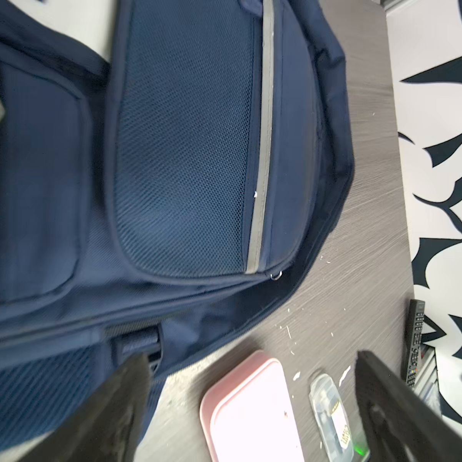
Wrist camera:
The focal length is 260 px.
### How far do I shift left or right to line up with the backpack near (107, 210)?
7.9 cm to the left

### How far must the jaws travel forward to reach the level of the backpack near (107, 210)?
7.2 cm

